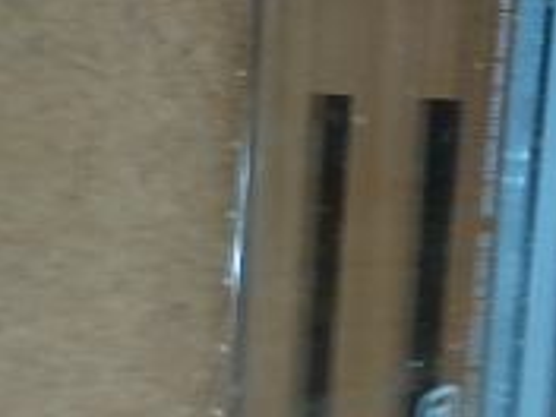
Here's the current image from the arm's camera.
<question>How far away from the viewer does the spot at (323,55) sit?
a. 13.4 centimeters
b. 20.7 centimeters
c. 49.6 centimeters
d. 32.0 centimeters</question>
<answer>b.</answer>
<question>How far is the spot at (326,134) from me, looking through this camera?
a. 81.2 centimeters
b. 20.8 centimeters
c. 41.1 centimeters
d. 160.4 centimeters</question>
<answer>b.</answer>
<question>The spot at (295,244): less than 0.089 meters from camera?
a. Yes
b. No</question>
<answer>b.</answer>
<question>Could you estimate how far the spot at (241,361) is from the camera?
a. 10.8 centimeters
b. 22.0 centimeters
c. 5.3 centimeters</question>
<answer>b.</answer>
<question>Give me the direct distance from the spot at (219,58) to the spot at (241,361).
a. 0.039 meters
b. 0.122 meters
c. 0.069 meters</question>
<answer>c.</answer>
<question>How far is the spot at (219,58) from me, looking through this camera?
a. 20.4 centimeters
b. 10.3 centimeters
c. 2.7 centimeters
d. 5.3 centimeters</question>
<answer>a.</answer>
